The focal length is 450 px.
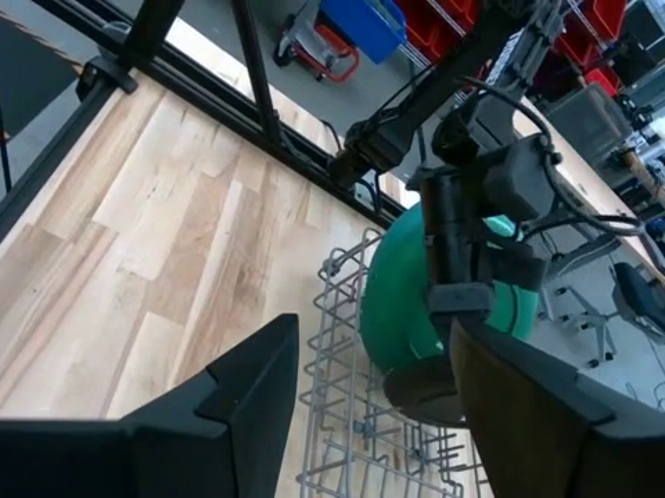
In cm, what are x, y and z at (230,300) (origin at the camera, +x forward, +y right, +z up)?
(53.3, -12.2, -6.2)

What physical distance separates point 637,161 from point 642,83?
168.8 centimetres

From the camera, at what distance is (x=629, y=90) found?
4169 mm

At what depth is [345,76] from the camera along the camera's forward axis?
2.780 metres

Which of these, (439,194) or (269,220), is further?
(269,220)

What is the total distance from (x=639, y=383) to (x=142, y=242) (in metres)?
4.280

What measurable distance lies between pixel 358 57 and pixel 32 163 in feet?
8.654

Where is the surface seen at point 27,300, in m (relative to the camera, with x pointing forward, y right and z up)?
(0.391, -0.269, -0.046)

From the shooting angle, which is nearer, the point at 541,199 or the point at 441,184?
the point at 541,199

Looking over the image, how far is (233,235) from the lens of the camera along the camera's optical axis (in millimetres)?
588

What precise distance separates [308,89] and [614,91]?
2.660 meters

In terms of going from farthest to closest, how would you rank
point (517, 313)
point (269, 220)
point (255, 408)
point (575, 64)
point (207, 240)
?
point (575, 64)
point (269, 220)
point (207, 240)
point (517, 313)
point (255, 408)

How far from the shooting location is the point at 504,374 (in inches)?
3.07

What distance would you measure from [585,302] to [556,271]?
0.481 metres

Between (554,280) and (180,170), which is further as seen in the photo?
(554,280)

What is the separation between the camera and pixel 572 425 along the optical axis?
0.198 ft

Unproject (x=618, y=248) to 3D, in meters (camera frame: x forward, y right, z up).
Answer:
(3.128, 2.023, 0.004)

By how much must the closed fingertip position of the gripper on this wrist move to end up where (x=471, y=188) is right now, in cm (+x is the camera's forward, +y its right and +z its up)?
(30.3, 11.7, 7.5)

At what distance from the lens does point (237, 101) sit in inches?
27.90

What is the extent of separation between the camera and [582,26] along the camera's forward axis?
4.013 m

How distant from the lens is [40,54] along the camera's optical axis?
1479 millimetres

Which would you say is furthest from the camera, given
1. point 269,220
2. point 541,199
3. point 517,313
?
point 269,220

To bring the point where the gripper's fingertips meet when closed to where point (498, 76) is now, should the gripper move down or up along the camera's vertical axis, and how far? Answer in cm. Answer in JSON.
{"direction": "up", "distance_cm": 19.9}

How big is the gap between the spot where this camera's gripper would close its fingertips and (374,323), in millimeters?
399

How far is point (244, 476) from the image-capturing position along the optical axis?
62 millimetres

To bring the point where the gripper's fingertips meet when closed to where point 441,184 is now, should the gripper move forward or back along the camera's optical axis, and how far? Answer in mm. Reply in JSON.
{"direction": "forward", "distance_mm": 317}

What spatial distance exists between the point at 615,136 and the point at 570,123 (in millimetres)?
319
